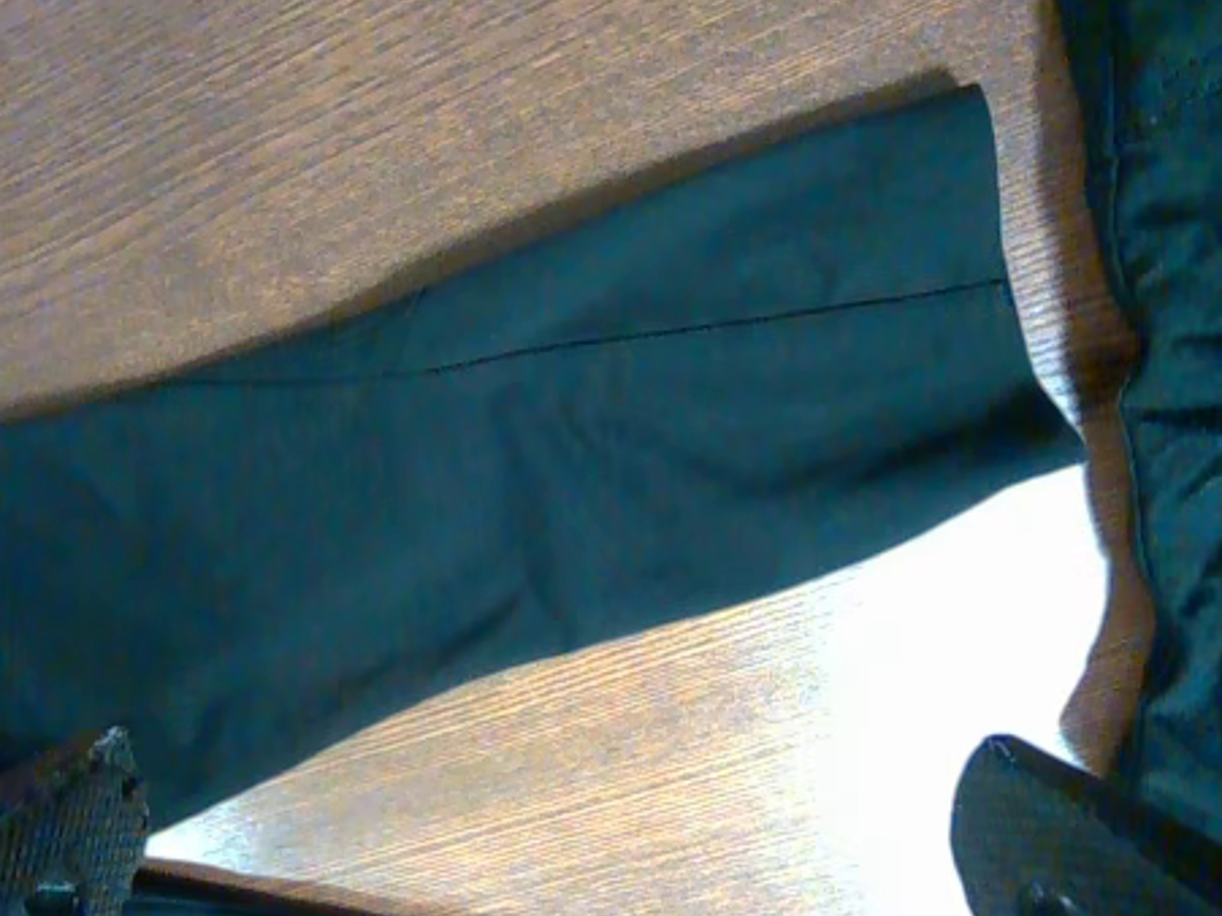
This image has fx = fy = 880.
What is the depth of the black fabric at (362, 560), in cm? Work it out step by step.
True size ~ 13.6 cm
Edge pixels: (294, 340), (406, 703)
Size in pixels = sqrt((406 - 294)**2 + (703 - 340)**2) = 380 px
Distance = focal length * true size / size in pixels = 880 * 13.6 / 380 = 31.5 cm
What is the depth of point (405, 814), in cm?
33.4
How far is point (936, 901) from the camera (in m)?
0.317
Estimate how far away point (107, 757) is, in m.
0.089
